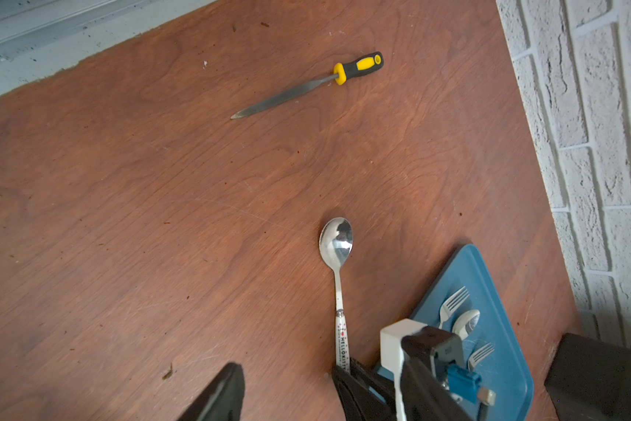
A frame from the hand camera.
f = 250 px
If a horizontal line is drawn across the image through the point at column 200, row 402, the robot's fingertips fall above it.
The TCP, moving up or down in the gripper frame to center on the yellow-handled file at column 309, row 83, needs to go 0.09 meters up.
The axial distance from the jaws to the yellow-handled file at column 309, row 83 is 0.21 meters.
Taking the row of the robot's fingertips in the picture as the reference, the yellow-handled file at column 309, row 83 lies above it.
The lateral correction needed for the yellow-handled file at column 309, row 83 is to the left.
